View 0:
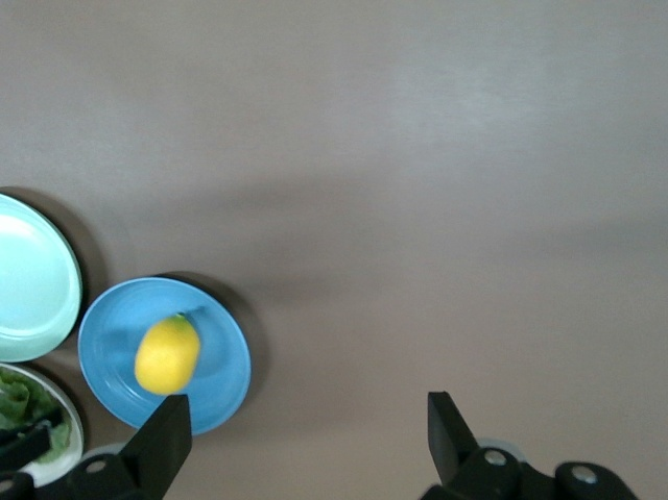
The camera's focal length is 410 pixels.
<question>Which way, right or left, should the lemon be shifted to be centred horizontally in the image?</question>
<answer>right</answer>
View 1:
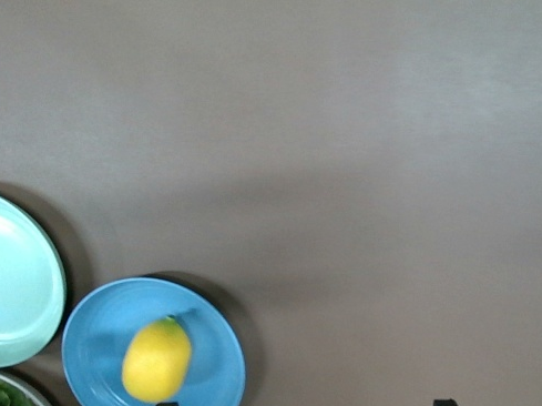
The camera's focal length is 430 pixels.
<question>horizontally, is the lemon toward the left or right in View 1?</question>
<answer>left</answer>
